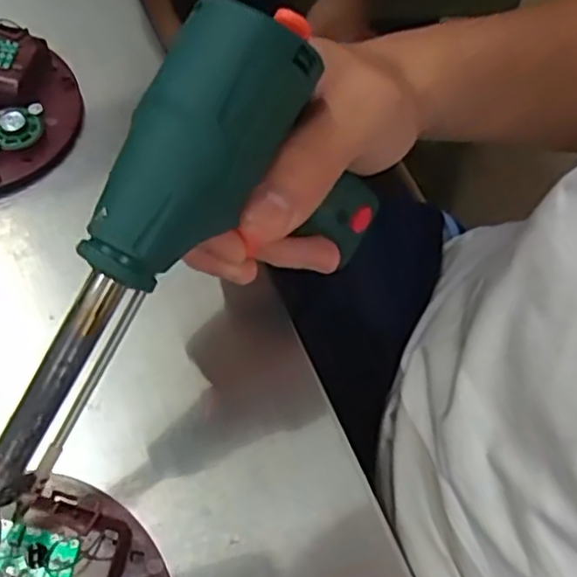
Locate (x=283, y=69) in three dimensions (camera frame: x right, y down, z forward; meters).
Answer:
(-0.003, -0.061, 0.202)

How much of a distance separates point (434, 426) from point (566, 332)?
9.8 cm

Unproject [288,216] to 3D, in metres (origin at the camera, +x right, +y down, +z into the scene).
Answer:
(-0.001, -0.022, 0.223)

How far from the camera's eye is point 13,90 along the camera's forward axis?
36.9 centimetres

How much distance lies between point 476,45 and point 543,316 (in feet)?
0.380

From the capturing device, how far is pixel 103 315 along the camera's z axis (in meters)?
0.206

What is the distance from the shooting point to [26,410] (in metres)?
0.204

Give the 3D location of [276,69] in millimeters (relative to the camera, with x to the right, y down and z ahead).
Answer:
(-5, -61, 201)

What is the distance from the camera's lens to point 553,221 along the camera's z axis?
0.311 metres

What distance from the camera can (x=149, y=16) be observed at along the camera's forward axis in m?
0.761

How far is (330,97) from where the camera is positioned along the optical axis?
0.760 ft

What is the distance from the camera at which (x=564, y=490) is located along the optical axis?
285 mm

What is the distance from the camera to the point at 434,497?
1.240 feet

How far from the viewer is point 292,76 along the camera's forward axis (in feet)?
0.675

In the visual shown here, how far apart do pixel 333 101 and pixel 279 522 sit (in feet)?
1.760

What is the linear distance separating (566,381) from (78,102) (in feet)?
0.937

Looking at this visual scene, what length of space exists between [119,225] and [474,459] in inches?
8.37

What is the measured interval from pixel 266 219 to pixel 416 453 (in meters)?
0.213
